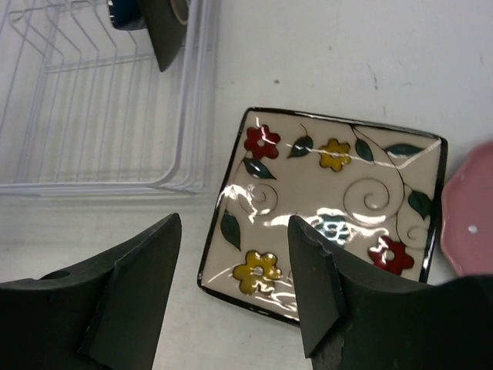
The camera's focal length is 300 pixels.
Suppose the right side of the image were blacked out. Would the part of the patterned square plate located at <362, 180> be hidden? Yes.
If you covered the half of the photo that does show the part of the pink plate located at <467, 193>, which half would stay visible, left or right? Left.
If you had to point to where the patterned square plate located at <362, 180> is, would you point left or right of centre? Right.
